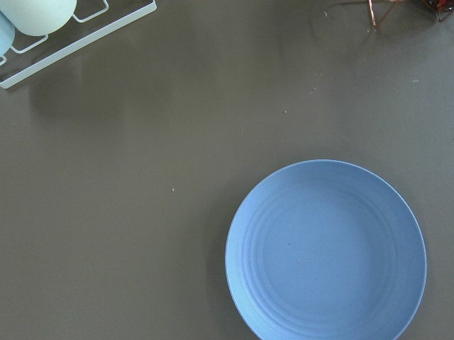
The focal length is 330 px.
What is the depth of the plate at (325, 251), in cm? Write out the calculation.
Actual span ~ 22.7 cm
Opposite edges: (225, 250), (424, 250)
Apparent span = 424 - 225 = 199 px
Distance from the camera = focal length * actual span / apparent span = 330 * 22.7 / 199 = 37.6 cm
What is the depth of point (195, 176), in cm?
41.1
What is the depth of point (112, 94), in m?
0.426
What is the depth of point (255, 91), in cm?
42.7
